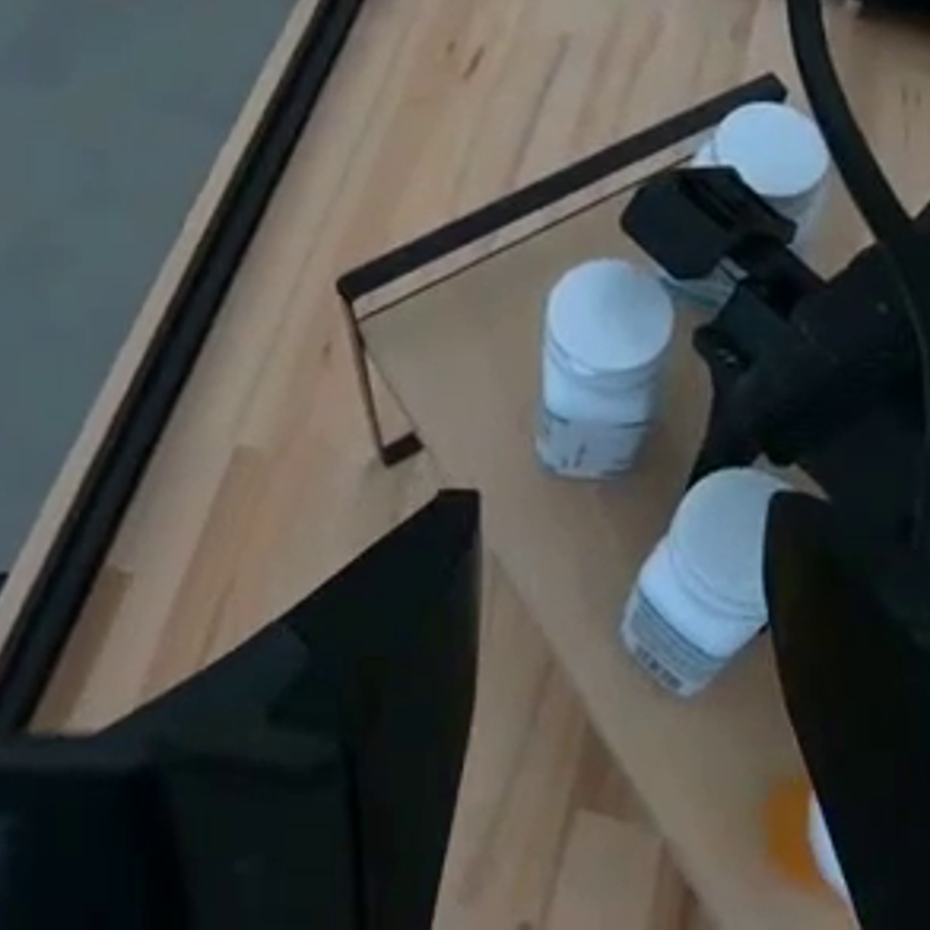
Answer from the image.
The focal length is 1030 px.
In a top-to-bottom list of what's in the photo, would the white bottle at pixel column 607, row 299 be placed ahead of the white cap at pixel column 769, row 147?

no

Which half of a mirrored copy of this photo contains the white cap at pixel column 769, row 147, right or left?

left

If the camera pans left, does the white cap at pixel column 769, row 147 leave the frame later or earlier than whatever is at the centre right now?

earlier

